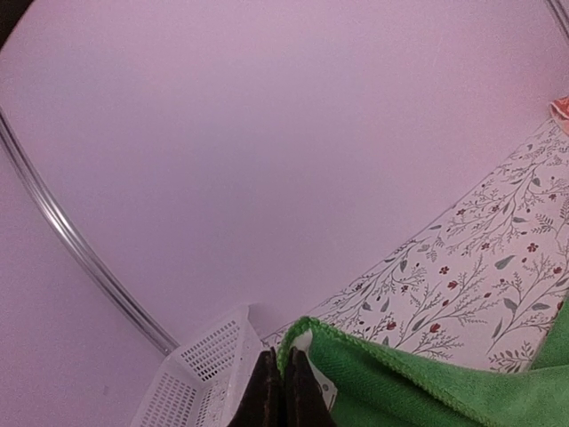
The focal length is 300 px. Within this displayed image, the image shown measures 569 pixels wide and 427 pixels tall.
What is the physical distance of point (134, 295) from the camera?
591 mm

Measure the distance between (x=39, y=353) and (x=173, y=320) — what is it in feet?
1.001

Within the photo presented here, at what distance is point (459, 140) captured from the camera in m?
0.500

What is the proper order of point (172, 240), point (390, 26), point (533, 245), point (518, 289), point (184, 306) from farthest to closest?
1. point (184, 306)
2. point (172, 240)
3. point (390, 26)
4. point (533, 245)
5. point (518, 289)

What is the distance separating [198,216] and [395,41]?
0.480 metres

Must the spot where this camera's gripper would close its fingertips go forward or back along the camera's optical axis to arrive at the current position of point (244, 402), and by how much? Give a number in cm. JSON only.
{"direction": "back", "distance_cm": 3.1}

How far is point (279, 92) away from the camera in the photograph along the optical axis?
1.604ft

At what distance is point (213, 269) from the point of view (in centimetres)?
57.1

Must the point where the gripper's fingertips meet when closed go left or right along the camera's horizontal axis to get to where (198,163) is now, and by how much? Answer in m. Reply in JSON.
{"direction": "left", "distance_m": 0.148}

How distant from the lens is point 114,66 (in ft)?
1.553

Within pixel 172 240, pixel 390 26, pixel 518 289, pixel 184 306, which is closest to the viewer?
pixel 518 289

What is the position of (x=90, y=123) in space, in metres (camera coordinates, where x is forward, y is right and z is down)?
(0.500, -0.378, -0.170)

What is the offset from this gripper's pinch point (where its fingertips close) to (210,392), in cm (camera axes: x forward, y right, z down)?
(44.5, -14.9, 32.8)

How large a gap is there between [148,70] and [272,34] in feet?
0.765

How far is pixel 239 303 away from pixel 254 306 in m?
0.031

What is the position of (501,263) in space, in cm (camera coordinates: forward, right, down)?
(33.0, 29.6, 7.3)

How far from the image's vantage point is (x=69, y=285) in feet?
1.604

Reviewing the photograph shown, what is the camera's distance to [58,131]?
0.502 meters

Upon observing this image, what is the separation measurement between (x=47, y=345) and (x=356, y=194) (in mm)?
604

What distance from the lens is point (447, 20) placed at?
442 millimetres

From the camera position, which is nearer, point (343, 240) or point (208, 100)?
point (208, 100)

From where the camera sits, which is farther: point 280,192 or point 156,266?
point 156,266

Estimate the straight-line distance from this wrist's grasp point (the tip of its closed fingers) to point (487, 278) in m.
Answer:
0.363

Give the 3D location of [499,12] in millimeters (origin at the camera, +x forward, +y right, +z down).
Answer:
(425, 452, -410)

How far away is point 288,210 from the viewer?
539mm

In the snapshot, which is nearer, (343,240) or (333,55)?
(333,55)

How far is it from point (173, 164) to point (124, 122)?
131 mm
